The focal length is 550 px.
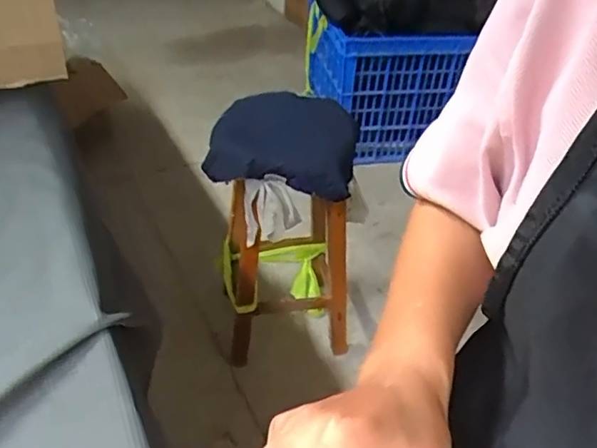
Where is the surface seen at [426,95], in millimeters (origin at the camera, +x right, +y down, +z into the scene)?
(436, -440, 1873)

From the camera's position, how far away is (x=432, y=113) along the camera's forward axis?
1937 mm

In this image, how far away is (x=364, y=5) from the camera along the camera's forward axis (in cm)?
157.5

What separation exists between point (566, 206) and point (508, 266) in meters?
0.04

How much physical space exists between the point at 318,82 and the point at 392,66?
0.999 feet

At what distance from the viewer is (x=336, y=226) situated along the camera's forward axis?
1156 mm

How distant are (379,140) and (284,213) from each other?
100.5 cm

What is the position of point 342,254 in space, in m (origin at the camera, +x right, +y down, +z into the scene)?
(0.095, 0.066, 1.195)

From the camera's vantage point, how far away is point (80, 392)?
0.40m

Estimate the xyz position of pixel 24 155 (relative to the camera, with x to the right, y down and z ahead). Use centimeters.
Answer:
(-35.3, -8.9, 70.6)

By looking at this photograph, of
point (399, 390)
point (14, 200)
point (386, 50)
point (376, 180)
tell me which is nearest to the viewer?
point (399, 390)

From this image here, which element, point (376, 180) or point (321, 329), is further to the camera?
point (376, 180)

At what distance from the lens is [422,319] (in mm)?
297

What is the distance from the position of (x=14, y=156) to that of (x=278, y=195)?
452mm

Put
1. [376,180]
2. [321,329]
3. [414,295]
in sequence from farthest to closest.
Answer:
[376,180] > [321,329] > [414,295]

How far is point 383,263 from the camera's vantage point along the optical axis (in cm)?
167.1

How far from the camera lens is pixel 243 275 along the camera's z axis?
3.947 feet

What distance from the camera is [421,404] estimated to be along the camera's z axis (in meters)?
0.24

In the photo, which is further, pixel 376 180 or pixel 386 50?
pixel 376 180

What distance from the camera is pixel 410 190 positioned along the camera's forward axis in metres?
0.38

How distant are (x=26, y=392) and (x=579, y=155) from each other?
376 mm

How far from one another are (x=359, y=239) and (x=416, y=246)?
133.9 centimetres

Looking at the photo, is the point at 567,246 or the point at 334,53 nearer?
the point at 567,246
